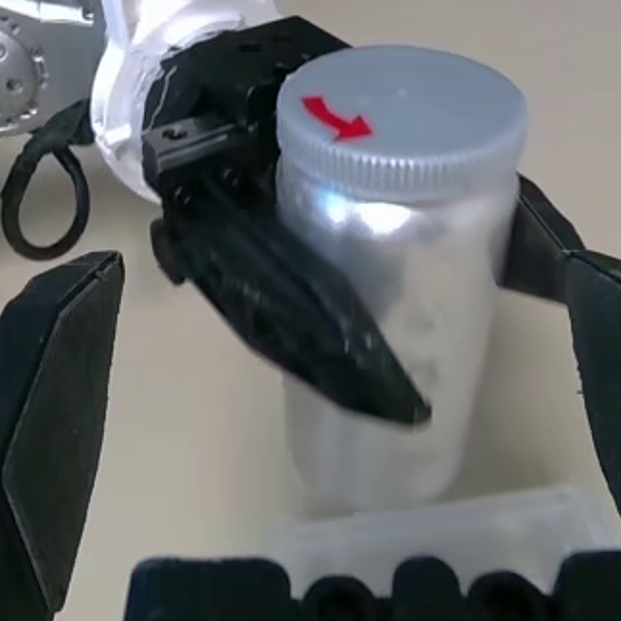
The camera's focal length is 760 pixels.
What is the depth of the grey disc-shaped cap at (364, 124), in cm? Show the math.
Actual size ~ 4.6 cm
Edges: (277, 124), (525, 124)
Size in pixels = 525 - 277 = 248 px
Depth = focal length * actual size / size in pixels = 760 * 4.6 / 248 = 14.1 cm
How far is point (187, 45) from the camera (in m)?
0.190
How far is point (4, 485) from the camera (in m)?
0.074
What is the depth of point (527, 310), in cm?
33.8
